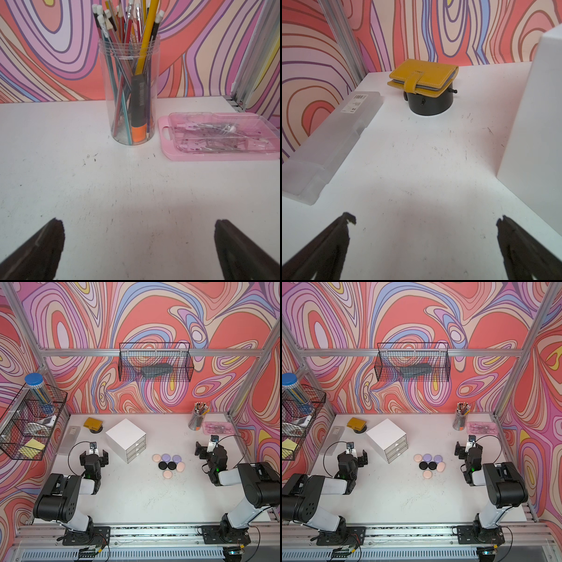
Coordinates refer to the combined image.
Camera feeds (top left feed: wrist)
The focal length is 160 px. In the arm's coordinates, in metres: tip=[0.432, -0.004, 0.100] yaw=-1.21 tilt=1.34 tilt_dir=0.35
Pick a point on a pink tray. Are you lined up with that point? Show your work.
Pink tray: at (224, 135)
Where the gripper would land if lowered straight down: (140, 274)
Gap right in the picture ≈ 0.153 m
Gap up in the picture ≈ 0.190 m
Picture right, in the arm's axes = (cos(yaw), sin(yaw)) = (cos(-1.21), sin(-1.21)) = (0.353, -0.936)
Picture up, in the arm's axes = (-sin(yaw), cos(yaw)) = (0.936, 0.353)
Move = gap right × picture right + gap up × picture up = 0.153 × (0.353, -0.936) + 0.190 × (0.936, 0.353) = (0.232, -0.076) m
Goal = tip + move = (0.432, -0.004) + (0.232, -0.076) = (0.664, -0.080) m
Length of the move = √(0.232² + (-0.076)²) = 0.244 m
Lined up (within 0.02 m)? 0.244 ≥ 0.02, so no
